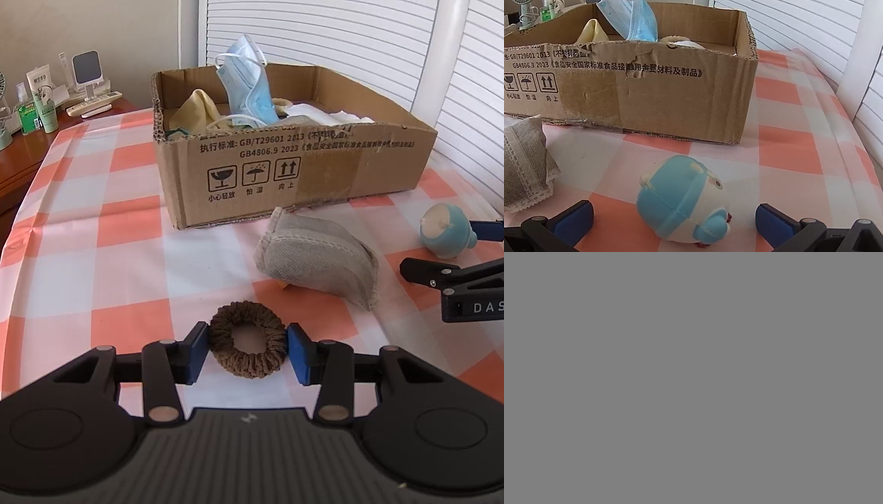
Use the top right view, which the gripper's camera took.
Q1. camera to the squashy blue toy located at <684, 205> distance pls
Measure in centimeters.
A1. 11.5

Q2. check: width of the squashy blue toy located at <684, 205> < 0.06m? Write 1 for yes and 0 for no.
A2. 1

